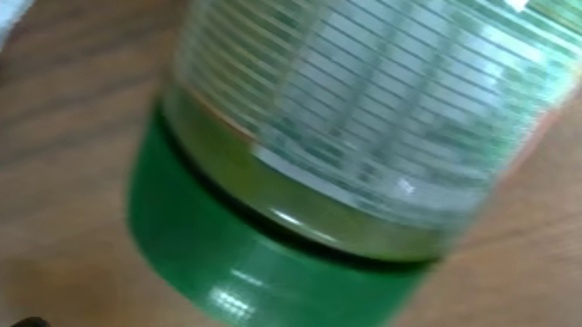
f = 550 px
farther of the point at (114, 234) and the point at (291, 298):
point at (114, 234)
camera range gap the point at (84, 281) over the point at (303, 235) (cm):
9.7
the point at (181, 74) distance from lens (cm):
9.2
